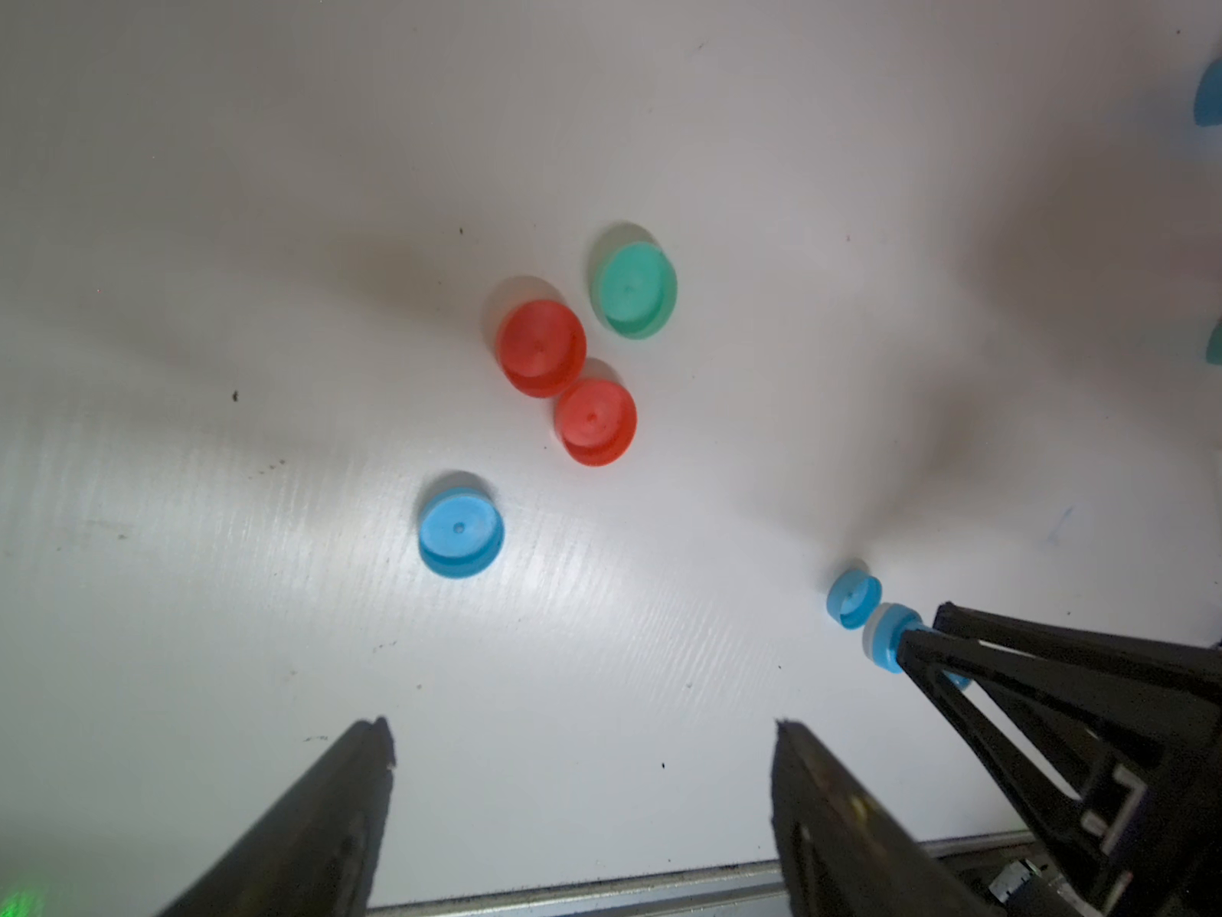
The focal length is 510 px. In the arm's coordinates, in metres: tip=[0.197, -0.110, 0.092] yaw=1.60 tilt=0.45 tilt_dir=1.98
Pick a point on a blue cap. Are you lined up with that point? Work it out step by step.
Blue cap: pixel (460, 532)
Where the gripper would land: (479, 558)
Gap right in the image: about -0.005 m
Gap up in the image: about 0.008 m
Image right, in the arm's axes = (cos(yaw), sin(yaw)) = (cos(1.60), sin(1.60)) = (-0.029, 1.000)
Image up, in the arm's axes = (-sin(yaw), cos(yaw)) = (-1.000, -0.029)
Move = gap right * image right + gap up * image up = -0.005 * (-0.029, 1.000) + 0.008 * (-1.000, -0.029) = (-0.008, -0.005) m
Goal = tip + move = (0.197, -0.110) + (-0.008, -0.005) = (0.189, -0.115) m
Length of the move = sqrt((-0.008)^2 + (-0.005)^2) = 0.009 m
Lined up (within 0.02 m)? 0.009 < 0.02, so yes
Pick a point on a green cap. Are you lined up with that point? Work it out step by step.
Green cap: pixel (635, 290)
Where the gripper would land: (479, 558)
Gap right in the image: about 0.053 m
Gap up in the image: about 0.075 m
Image right, in the arm's axes = (cos(yaw), sin(yaw)) = (cos(1.60), sin(1.60)) = (-0.029, 1.000)
Image up, in the arm's axes = (-sin(yaw), cos(yaw)) = (-1.000, -0.029)
Move = gap right * image right + gap up * image up = 0.053 * (-0.029, 1.000) + 0.075 * (-1.000, -0.029) = (-0.077, 0.051) m
Goal = tip + move = (0.197, -0.110) + (-0.077, 0.051) = (0.120, -0.059) m
Length of the move = sqrt((-0.077)^2 + 0.051^2) = 0.092 m
Lined up (within 0.02 m)? 0.092 >= 0.02, so no
